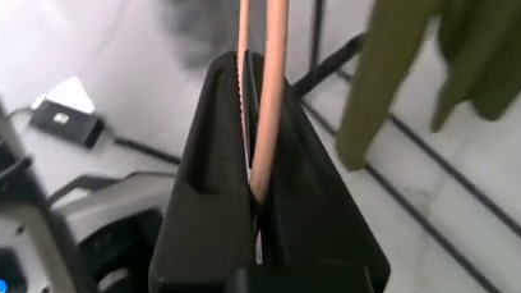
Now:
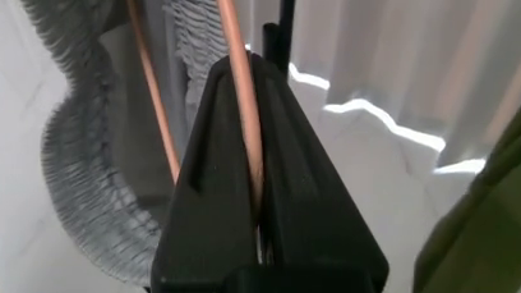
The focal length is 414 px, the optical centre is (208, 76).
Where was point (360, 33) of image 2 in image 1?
out of view
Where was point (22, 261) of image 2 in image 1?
[100, 57]
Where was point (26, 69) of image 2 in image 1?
out of view
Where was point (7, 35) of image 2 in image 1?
out of view
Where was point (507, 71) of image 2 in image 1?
out of view
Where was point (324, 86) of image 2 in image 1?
out of view
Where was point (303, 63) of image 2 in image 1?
out of view
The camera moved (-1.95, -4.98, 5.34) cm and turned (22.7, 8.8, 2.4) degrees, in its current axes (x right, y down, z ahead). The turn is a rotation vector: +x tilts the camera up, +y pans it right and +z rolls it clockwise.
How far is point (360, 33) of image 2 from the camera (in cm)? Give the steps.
Match in image 1: out of view, so can't triangulate
Estimated depth ≈ 134.5 cm
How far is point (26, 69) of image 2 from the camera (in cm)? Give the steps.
Match in image 1: out of view, so can't triangulate
Estimated depth ≈ 185.0 cm
